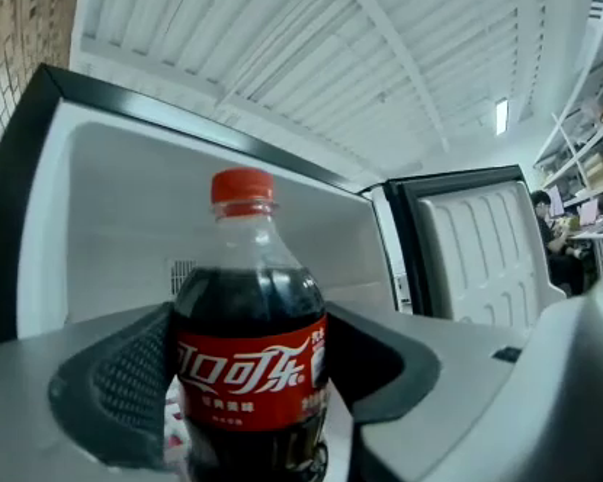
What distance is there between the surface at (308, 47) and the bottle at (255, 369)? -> It comes to 208.8 centimetres.
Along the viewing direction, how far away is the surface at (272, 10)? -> Roughly 101.1 centimetres from the viewpoint.
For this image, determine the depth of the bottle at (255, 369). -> Depth: 8.6 centimetres.
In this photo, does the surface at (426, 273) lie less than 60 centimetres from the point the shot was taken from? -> Yes.
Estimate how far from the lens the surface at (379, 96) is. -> That's 219.8 centimetres.
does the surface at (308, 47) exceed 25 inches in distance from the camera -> Yes.
